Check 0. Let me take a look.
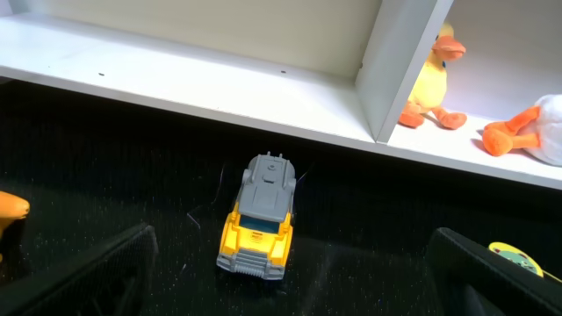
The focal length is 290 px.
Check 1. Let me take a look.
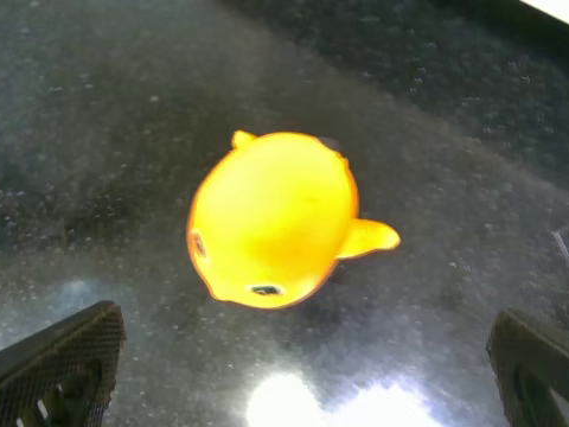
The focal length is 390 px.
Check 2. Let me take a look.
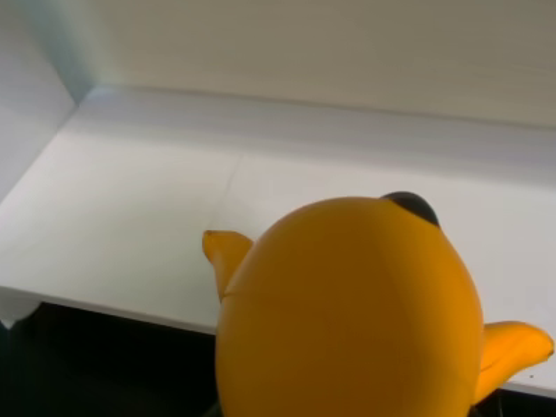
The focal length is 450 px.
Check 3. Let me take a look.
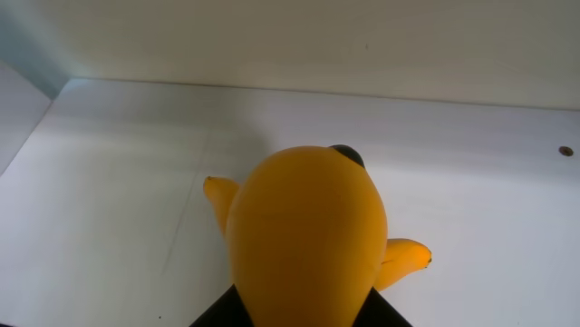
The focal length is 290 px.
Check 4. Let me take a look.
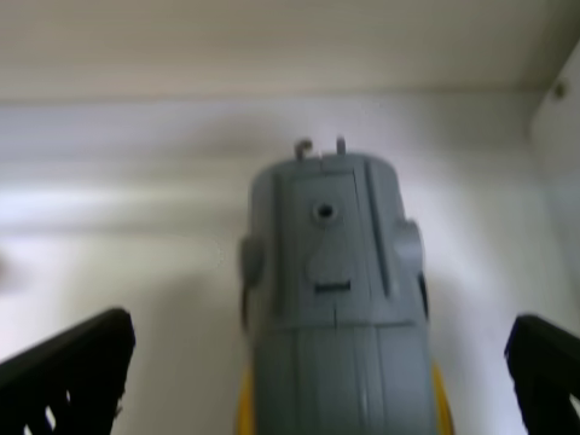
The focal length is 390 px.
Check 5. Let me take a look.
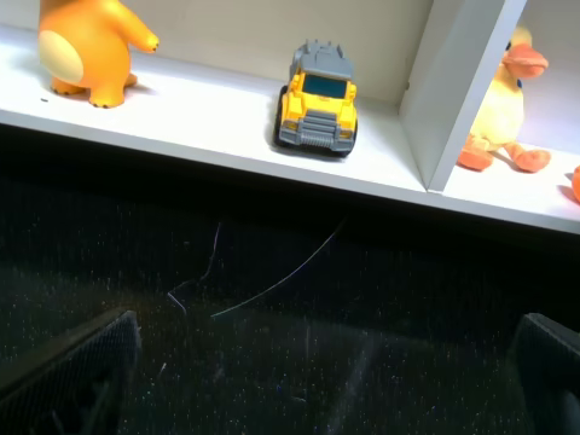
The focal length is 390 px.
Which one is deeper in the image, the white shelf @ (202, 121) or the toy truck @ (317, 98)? The white shelf
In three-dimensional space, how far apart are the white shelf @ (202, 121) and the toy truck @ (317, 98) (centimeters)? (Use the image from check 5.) 10.5 cm
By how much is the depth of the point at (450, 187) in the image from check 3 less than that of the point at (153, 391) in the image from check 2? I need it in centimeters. 14.6 cm
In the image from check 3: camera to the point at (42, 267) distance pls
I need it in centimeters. 19.1 cm
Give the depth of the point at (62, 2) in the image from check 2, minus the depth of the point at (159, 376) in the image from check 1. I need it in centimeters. 10.3 cm
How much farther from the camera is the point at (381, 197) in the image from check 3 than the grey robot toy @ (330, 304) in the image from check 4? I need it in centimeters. 10.2 cm
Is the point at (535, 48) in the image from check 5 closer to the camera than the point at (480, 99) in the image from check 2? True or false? False
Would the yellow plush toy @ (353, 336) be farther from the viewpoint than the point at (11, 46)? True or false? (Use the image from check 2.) False
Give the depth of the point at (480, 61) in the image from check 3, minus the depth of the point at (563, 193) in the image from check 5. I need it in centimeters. -14.7 cm
